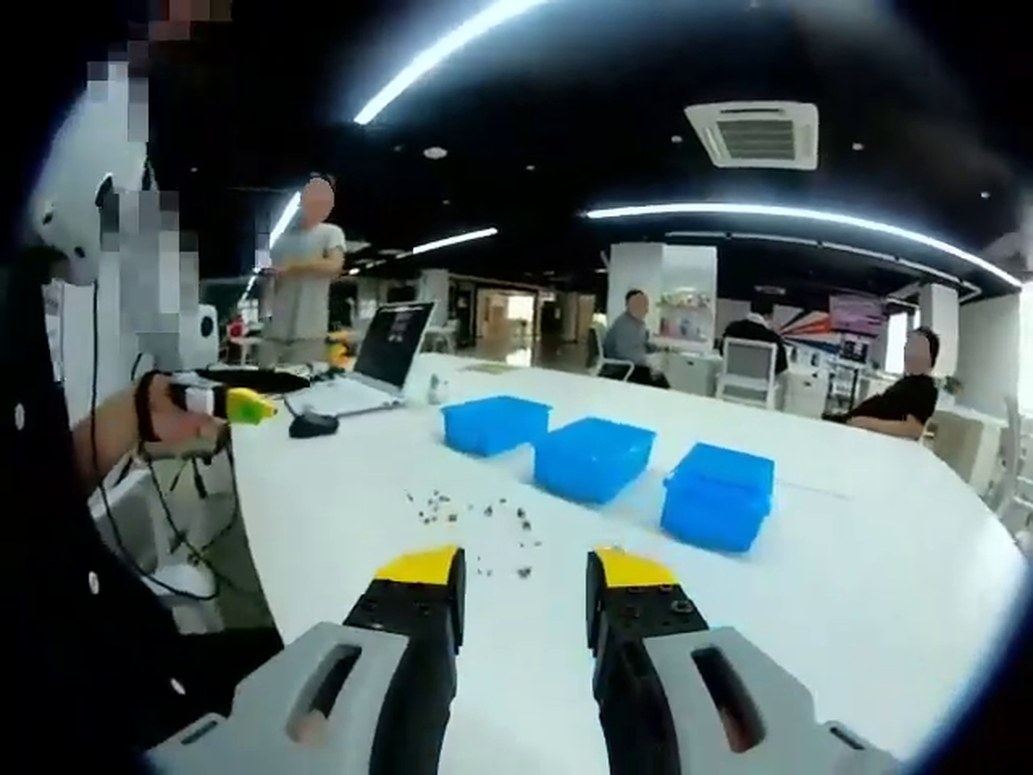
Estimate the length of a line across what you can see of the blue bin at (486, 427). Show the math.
True span ≈ 18.5 cm
Edge pixels: (444, 436), (550, 414)
Apparent span = √((550 - 444)² + (436 - 414)²) = 108 px
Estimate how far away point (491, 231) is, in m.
4.602
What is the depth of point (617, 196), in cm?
339.4
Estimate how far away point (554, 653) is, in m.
0.175
